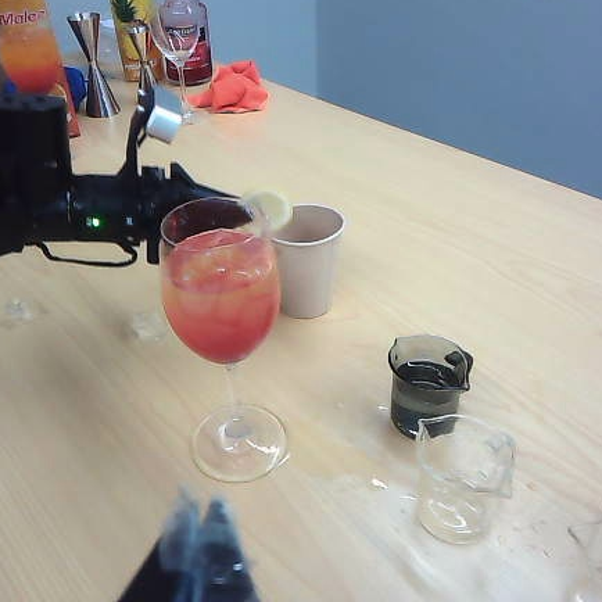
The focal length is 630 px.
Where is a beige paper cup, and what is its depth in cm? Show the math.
Position in the image: (300, 289)
Edges: (294, 317), (314, 203)
Size in the image = sqrt((314 - 294)^2 + (317 - 203)^2) = 116 px
True size ≈ 11.2 cm
Depth = focal length * true size / size in the image = 630 * 11.2 / 116 = 60.8 cm
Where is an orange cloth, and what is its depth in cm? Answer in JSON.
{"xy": [235, 89], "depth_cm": 107.7}
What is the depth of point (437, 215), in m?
0.759
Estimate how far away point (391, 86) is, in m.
1.939
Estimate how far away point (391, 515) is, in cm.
43.6
